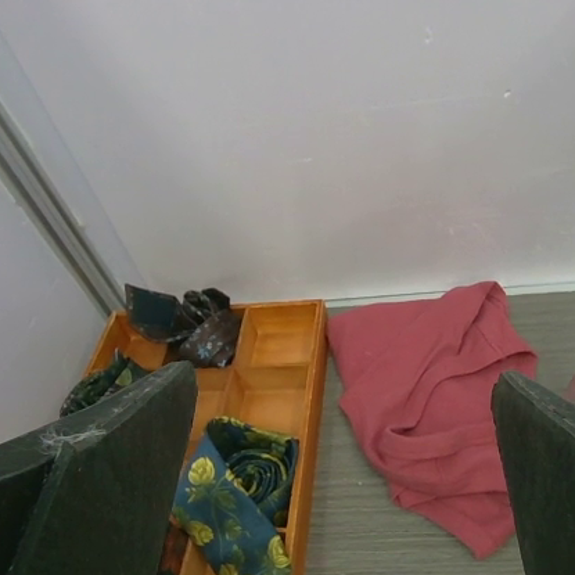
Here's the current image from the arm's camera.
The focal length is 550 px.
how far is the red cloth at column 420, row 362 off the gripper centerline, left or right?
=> For the red cloth at column 420, row 362: 2.8 inches to the right.
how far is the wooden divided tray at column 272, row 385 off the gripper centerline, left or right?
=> For the wooden divided tray at column 272, row 385: 3.3 inches to the left.
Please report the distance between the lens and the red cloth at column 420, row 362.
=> It's 21.7 inches away.
